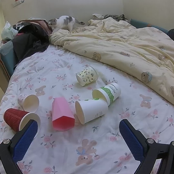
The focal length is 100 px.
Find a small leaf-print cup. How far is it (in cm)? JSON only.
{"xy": [87, 75], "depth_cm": 39.5}
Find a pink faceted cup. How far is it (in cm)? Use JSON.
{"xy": [62, 114], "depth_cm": 25.0}
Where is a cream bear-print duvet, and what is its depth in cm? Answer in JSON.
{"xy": [147, 54], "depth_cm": 45.3}
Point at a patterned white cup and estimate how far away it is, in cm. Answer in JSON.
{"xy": [28, 103], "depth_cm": 31.5}
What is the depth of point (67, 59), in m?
0.610
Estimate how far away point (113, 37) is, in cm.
69.9
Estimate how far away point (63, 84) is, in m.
0.439
